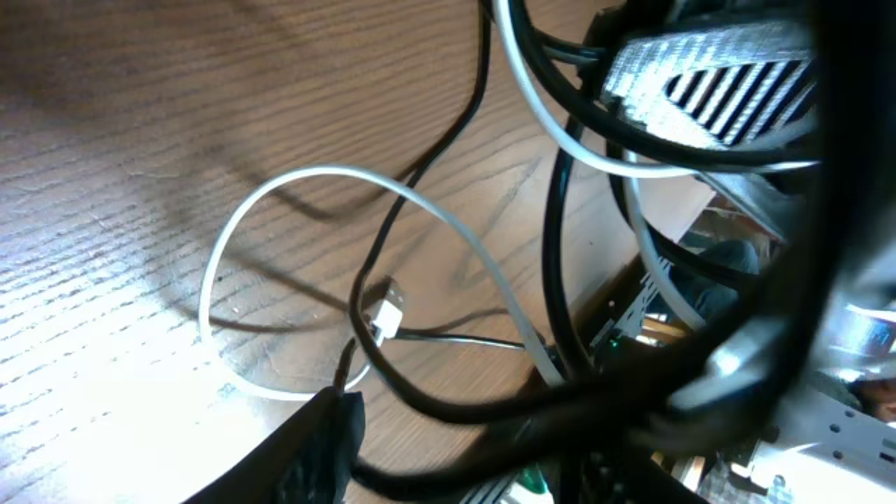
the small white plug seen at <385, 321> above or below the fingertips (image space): Above.
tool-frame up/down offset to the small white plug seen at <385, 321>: Down 6.4 cm.
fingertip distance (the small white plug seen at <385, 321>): 14.6 cm.
